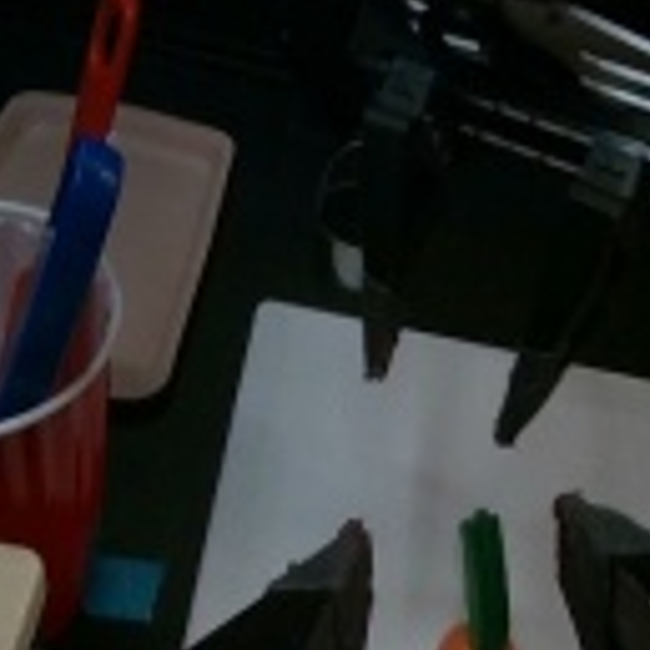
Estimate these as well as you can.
| Euclidean the spot at pixel (17, 32)–the spot at pixel (314, 380) (cm) | 37.0 |
| range offset the spot at pixel (491, 199) behind the spot at pixel (269, 430) (cm) | 16.0 |
| nearer the camera, the spot at pixel (7, 57) or the spot at pixel (425, 486) | spot at pixel (425, 486) |
| the spot at pixel (314, 380) depth (cm) | 45.3 |
| viewer distance to the spot at pixel (17, 32) (cm) | 67.2 |
| the spot at pixel (224, 556) camera range (cm) | 37.6 |
| Distance (the spot at pixel (7, 57), the spot at pixel (491, 199)) (cm) | 37.1 |
